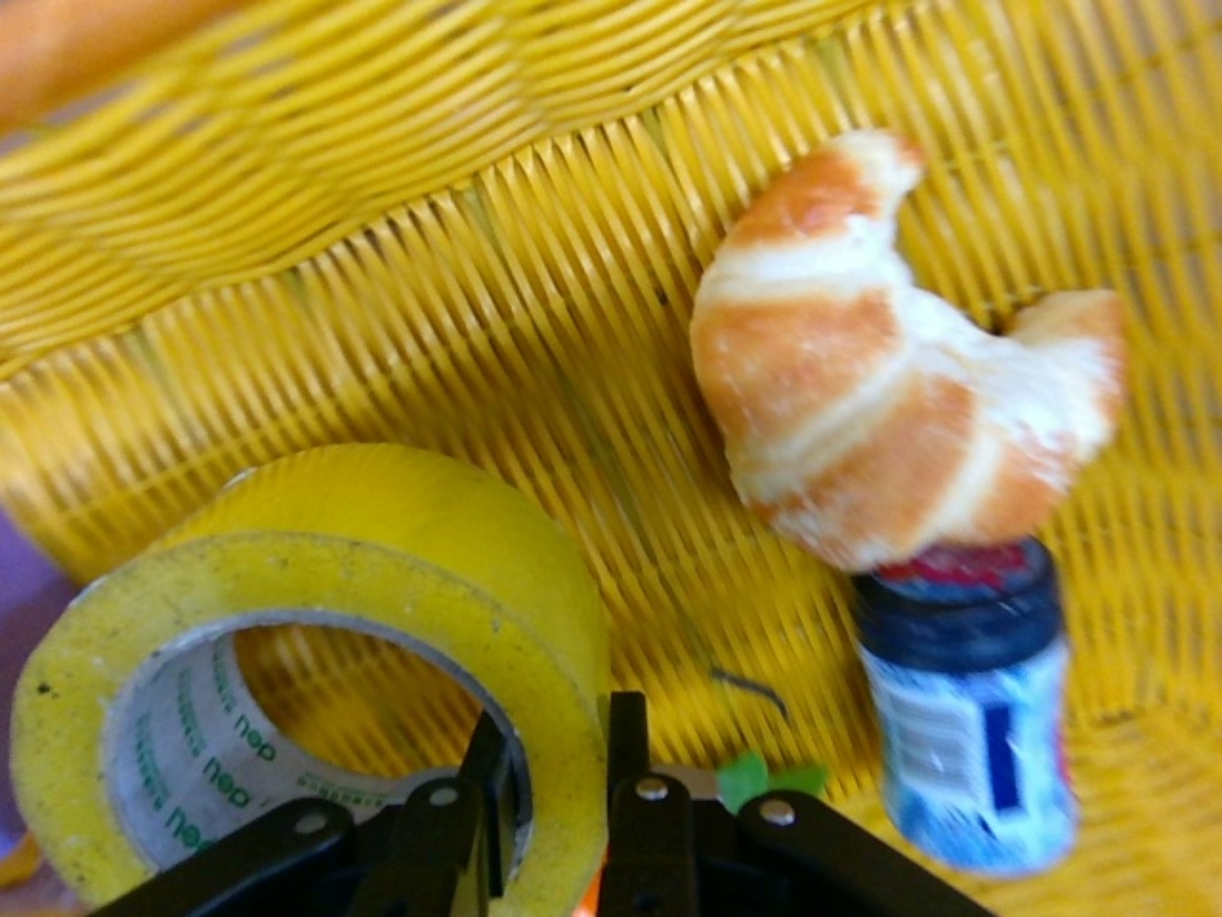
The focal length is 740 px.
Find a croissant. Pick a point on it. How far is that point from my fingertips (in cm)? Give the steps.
Where the fingertips would meet: pixel (566, 730), depth ≈ 16.4 cm
Croissant: pixel (892, 430), depth ≈ 14.6 cm
Forward = object depth - fingertip depth = 14.6 - 16.4 = -1.8 cm
Right of the fingertips ≈ 6.6 cm
Down from the fingertips ≈ -6.6 cm
Distance = sqrt(forward^2 + right^2 + down^2) = sqrt((-1.8)^2 + 6.6^2 + (-6.6)^2) = 9.5 cm
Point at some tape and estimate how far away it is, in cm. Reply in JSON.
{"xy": [146, 749], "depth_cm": 14.0}
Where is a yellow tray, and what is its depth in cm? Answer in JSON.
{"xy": [302, 224], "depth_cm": 15.8}
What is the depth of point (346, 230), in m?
0.17
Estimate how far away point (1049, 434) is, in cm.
15.1
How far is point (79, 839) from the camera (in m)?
0.13
